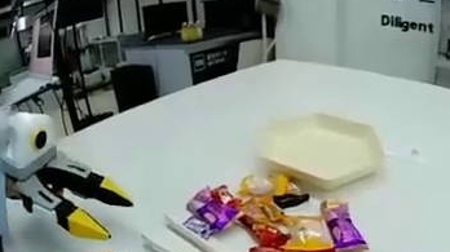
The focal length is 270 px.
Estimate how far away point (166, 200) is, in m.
0.373
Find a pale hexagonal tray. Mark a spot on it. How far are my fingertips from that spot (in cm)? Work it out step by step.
Where the fingertips would meet: pixel (274, 249), depth ≈ 12.8 cm
Pale hexagonal tray: pixel (322, 150), depth ≈ 46.7 cm
Forward = object depth − fingertip depth = 46.7 − 12.8 = 33.9 cm
Right of the fingertips ≈ 11.3 cm
Down from the fingertips ≈ -3.4 cm
Distance = √(forward² + right² + down²) = √(33.9² + 11.3² + (-3.4)²) = 35.9 cm
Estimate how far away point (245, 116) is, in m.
0.635
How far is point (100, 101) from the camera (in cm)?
331.3
